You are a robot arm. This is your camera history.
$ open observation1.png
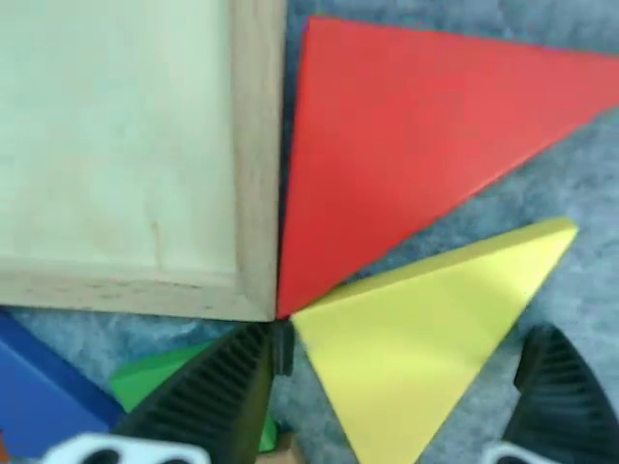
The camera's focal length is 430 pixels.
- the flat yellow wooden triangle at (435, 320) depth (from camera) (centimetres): 10.7
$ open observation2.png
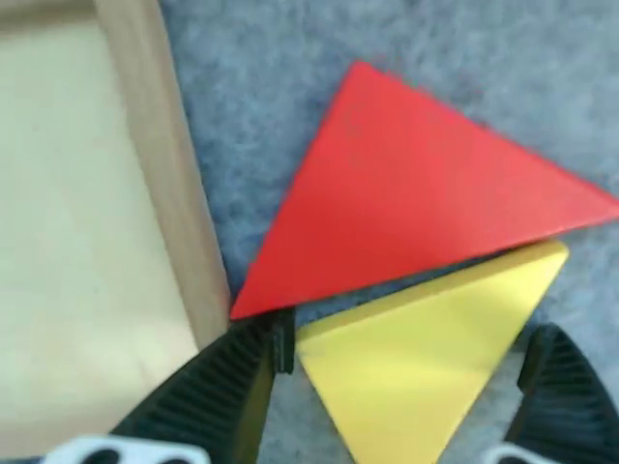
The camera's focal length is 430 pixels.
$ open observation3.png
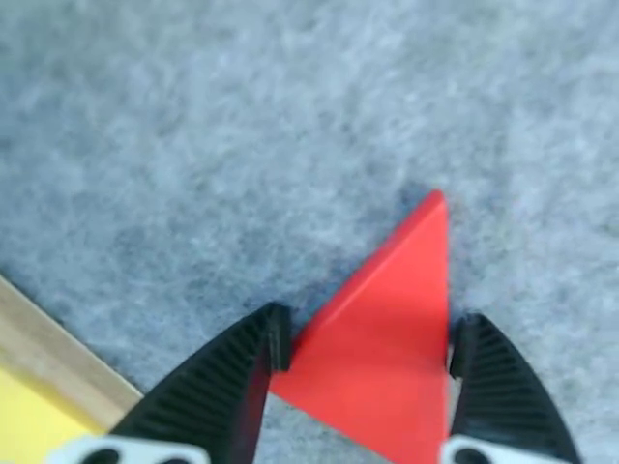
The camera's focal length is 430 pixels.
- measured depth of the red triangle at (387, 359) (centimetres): 11.2
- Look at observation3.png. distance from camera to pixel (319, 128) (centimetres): 9.4
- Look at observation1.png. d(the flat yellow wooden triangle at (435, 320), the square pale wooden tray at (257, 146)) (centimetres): 6.0
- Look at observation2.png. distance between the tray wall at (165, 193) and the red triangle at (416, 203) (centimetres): 5.7
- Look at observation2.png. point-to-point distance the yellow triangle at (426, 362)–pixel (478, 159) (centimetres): 5.3
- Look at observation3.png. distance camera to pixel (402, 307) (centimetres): 10.5
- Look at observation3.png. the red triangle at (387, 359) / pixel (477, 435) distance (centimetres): 3.6
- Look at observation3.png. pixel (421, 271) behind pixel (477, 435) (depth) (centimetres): 2.2
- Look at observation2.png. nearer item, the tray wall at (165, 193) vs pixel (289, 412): tray wall at (165, 193)
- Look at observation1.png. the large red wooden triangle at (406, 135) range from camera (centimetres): 9.2
